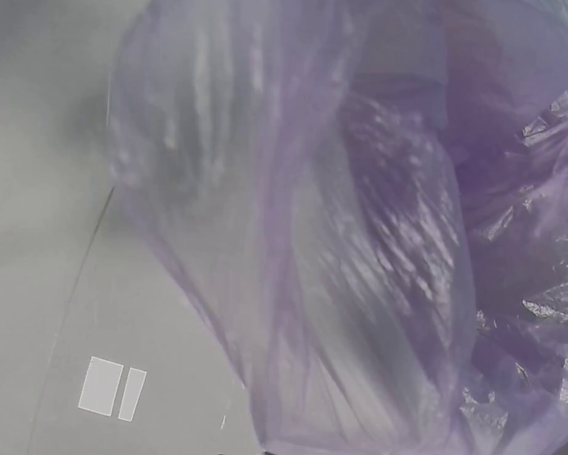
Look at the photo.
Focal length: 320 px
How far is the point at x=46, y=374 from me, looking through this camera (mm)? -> 211
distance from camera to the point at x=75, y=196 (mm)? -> 250
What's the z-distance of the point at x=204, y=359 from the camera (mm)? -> 280
